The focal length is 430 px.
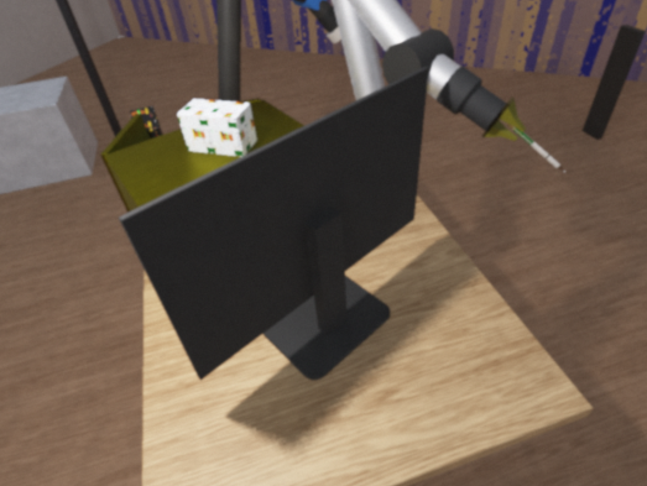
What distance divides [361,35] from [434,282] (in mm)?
533

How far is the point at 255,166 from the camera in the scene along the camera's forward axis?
21.02 inches

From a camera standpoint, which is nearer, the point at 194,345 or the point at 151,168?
the point at 194,345

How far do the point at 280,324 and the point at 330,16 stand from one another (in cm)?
101.3

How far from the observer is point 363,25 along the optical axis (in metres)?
0.850

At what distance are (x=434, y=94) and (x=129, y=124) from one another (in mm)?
674

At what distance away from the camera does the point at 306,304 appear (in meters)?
0.882

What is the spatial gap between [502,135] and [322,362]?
1.702 ft

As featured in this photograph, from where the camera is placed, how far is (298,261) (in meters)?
0.692

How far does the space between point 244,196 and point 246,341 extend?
26.9cm

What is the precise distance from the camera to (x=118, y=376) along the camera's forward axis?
1.590 metres

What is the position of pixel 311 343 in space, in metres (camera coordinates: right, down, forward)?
(-0.023, 0.189, 0.814)

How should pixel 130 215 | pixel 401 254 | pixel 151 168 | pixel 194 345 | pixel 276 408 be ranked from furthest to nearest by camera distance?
pixel 401 254 → pixel 151 168 → pixel 276 408 → pixel 194 345 → pixel 130 215

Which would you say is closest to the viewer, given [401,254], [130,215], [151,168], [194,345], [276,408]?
[130,215]

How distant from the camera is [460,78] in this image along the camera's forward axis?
28.43 inches

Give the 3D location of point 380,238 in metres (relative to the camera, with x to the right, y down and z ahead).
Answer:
(0.112, -0.009, 0.841)

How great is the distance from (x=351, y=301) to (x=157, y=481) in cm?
45.1

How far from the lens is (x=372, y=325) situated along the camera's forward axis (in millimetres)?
833

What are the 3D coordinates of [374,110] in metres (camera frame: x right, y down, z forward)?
(0.077, -0.200, 0.642)

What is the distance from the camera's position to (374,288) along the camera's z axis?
914 millimetres

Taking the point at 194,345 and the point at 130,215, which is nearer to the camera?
the point at 130,215

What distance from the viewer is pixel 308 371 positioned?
0.771 meters

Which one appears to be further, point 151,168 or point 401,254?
point 401,254
